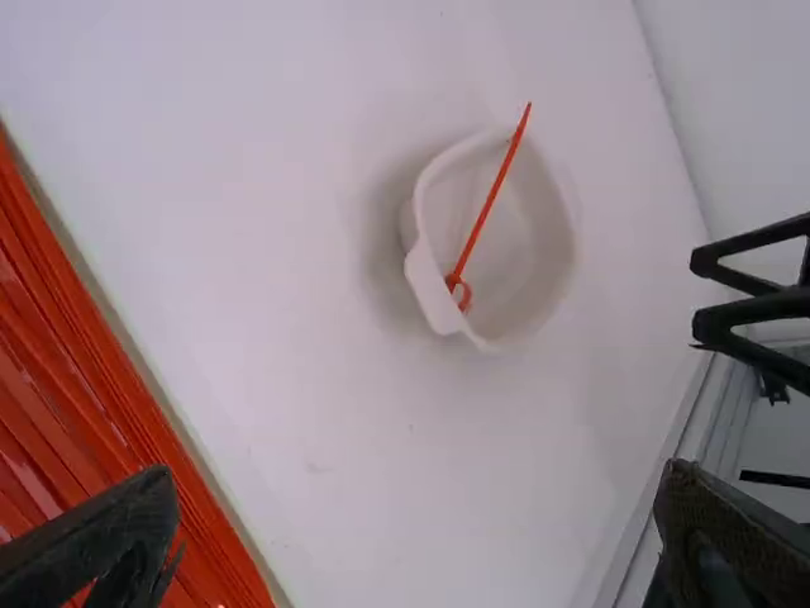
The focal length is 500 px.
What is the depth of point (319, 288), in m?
0.29
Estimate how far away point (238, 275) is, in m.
0.26
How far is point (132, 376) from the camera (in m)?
0.21
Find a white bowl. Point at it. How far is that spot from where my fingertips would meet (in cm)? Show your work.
Where the fingertips would meet: pixel (418, 488), depth: about 9.5 cm
White bowl: pixel (522, 262), depth: about 44.0 cm
Ahead = object depth - fingertip depth = 44.0 - 9.5 = 34.5 cm
Right of the fingertips: about 9.4 cm
Down from the fingertips: about -7.5 cm
Straight-line distance = sqrt(ahead^2 + right^2 + down^2) = sqrt(34.5^2 + 9.4^2 + (-7.5)^2) = 36.5 cm
